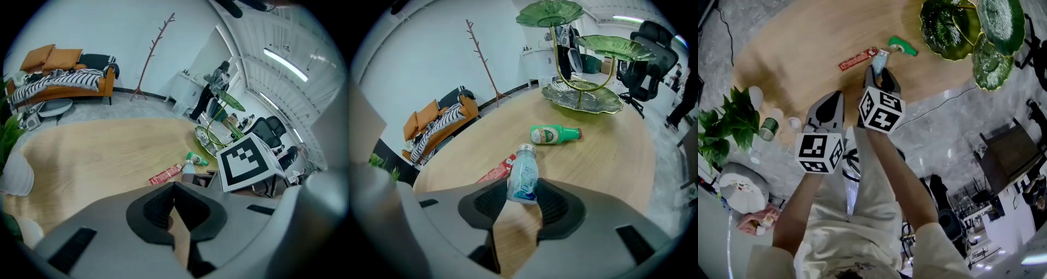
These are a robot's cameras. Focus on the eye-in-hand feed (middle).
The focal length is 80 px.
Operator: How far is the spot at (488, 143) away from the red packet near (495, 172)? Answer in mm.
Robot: About 93mm.
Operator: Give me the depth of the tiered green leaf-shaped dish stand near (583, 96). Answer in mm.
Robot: About 215mm.
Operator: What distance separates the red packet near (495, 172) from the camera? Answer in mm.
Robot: About 138mm.
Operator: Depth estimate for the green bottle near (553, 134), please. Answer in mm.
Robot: About 134mm.
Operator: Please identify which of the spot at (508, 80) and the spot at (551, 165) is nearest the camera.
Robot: The spot at (551, 165).
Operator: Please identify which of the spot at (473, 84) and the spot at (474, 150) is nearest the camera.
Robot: The spot at (474, 150).
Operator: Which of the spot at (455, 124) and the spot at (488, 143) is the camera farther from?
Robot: The spot at (455, 124).
